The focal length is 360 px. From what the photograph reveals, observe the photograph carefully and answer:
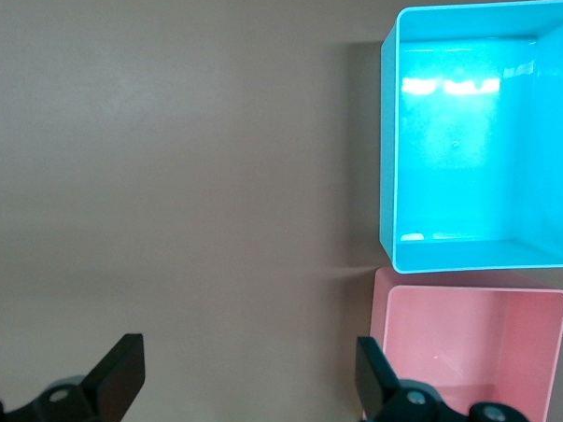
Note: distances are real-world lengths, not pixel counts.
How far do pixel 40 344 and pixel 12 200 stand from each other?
9.96 inches

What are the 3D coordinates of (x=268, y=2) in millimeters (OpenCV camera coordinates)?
(-19, -298, 513)

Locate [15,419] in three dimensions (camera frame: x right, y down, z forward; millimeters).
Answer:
(-76, 60, 102)

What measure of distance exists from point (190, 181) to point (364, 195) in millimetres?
273

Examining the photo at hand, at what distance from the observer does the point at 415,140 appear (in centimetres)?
55.4

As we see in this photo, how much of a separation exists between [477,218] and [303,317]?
326 mm

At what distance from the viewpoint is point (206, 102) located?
538mm

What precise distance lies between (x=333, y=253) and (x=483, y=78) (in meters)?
0.347

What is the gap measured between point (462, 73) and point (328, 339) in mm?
472

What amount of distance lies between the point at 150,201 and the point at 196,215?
75mm

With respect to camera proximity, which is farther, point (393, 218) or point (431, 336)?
point (431, 336)

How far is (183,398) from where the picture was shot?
0.636 meters

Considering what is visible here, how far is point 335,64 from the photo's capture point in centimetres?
53.0

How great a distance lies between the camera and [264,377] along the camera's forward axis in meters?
0.630

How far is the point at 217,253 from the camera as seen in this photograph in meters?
0.584

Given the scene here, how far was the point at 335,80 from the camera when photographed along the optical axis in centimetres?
53.4

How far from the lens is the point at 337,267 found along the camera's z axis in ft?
1.941

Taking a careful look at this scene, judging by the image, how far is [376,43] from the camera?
52.7cm

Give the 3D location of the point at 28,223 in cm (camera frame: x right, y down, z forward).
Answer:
(-40.8, 2.0, 57.2)
